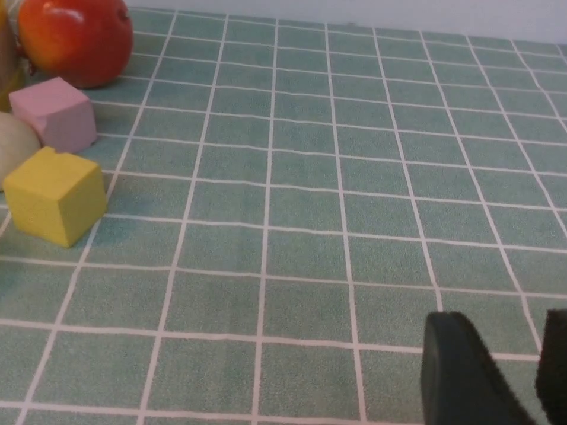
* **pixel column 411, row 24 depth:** 57.6 cm
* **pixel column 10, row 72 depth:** 39.8 cm
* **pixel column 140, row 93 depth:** 43.8 cm
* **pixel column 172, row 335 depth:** 27.3 cm
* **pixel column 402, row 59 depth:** 52.8 cm
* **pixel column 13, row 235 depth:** 31.4 cm
